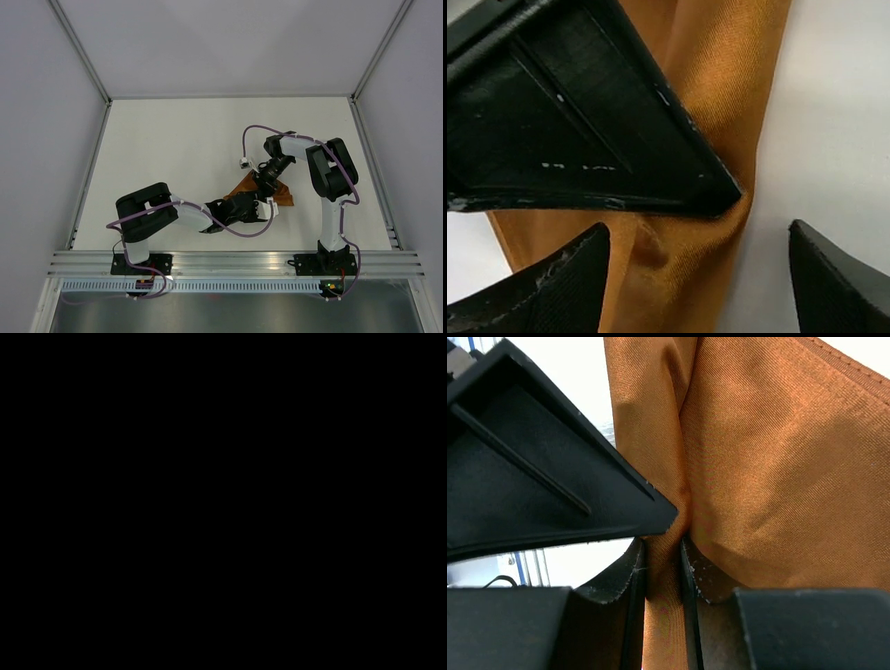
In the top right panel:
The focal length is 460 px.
**Question:** What distance separates the napkin at (x=729, y=32) from the camera?
**Answer:** Roughly 15.0 cm.

**Question:** Report the depth value at the surface at (x=854, y=263).
**Answer:** Roughly 10.7 cm.

**Question:** checking depth order, the surface at (x=583, y=258) or the surface at (x=712, y=247) nearer the camera?
**Answer:** The surface at (x=583, y=258).

